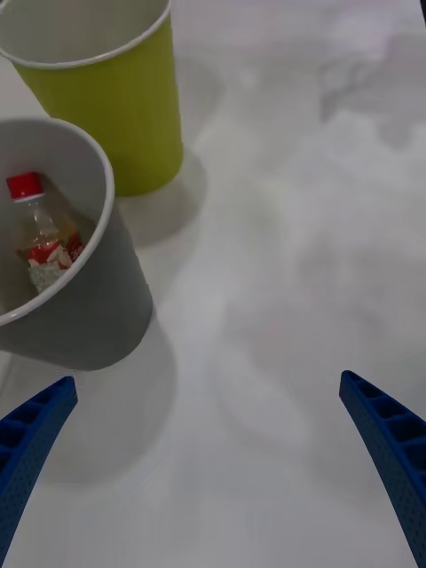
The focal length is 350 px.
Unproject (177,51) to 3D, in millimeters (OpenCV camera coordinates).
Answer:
(-71, -476, 703)

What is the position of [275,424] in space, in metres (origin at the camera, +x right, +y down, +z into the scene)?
(0.072, 0.157, 0.394)

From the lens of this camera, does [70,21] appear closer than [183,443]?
No

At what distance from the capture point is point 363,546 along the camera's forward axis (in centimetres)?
34.0

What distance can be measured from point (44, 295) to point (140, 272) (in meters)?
0.16

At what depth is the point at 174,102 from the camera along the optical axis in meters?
0.47

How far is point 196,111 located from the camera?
24.50 inches

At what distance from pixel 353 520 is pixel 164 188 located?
0.49 metres

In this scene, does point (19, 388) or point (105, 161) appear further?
point (19, 388)

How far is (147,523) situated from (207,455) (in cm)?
9.0

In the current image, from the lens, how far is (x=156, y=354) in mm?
441

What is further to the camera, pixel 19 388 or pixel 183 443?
pixel 19 388

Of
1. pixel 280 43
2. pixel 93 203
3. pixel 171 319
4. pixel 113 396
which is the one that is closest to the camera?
pixel 93 203

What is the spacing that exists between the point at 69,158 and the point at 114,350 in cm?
20.8

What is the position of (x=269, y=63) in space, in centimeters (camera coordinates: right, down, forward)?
(11.0, -42.4, 66.0)

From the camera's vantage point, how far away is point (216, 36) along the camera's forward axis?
0.71 m

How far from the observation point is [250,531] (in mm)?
353

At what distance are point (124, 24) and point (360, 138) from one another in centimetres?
39.1

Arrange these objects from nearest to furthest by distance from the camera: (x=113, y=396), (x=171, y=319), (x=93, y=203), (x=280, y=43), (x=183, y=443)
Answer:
(x=93, y=203) → (x=183, y=443) → (x=113, y=396) → (x=171, y=319) → (x=280, y=43)

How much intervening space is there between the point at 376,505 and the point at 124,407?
291 mm

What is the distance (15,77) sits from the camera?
28.41 inches

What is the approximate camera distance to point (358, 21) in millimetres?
689

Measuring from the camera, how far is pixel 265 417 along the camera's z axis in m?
0.40
